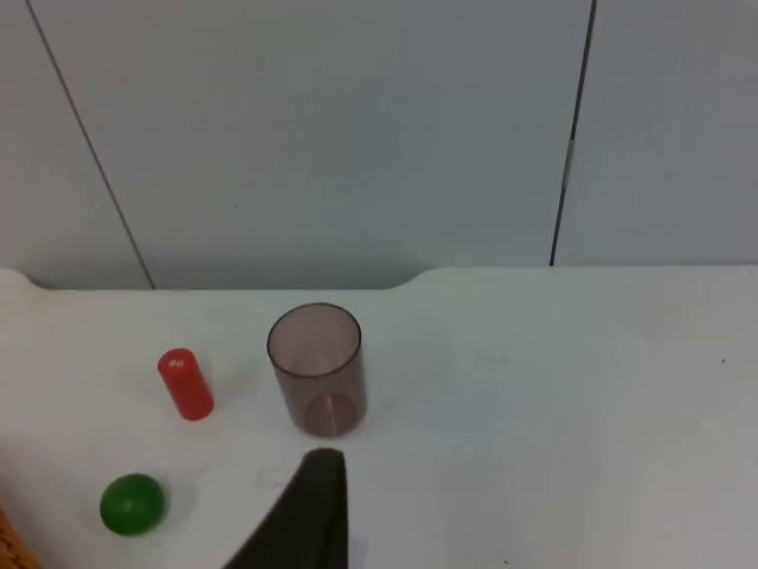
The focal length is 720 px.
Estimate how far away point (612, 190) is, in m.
0.627
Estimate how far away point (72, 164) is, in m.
0.639
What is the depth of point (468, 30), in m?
0.521
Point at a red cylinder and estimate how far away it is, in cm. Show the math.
Position in the image: (180, 372)
Opposite edges: (169, 392), (202, 376)
Size in the image = √((202 − 169)² + (392 − 376)²) = 37 px
Real size ≈ 2.8 cm
Depth = focal length × real size ÷ size in the image = 720 × 2.8 ÷ 37 = 54.5 cm
